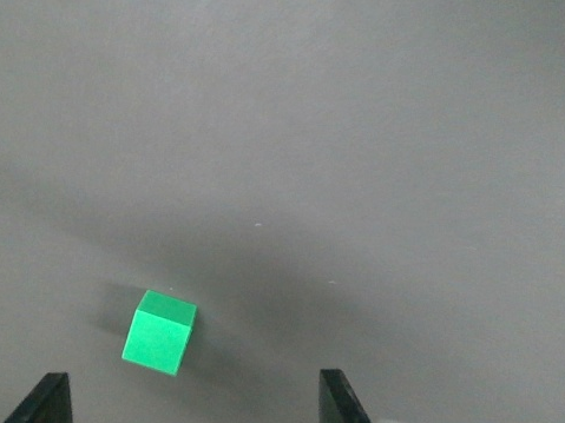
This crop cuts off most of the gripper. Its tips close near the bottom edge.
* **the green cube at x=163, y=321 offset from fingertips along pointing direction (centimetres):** 10.9
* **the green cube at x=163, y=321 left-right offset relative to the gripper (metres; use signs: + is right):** -0.027
